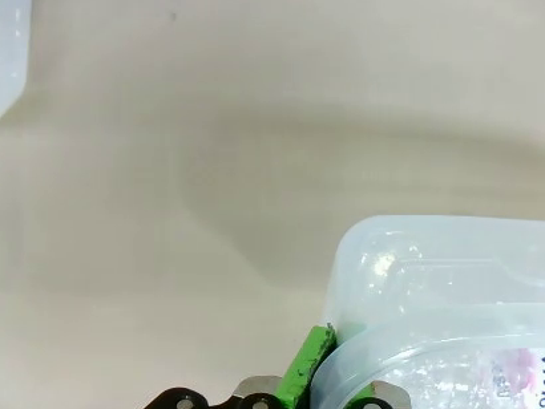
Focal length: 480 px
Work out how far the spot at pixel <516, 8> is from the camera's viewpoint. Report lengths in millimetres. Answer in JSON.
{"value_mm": 247}
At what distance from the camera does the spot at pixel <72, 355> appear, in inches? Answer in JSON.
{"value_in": 13.6}
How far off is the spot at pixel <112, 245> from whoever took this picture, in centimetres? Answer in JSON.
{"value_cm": 30.4}
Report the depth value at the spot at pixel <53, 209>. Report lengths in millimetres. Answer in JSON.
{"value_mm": 291}
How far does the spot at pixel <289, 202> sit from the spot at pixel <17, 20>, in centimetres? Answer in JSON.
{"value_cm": 19.8}
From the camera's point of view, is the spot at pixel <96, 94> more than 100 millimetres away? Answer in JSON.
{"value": true}
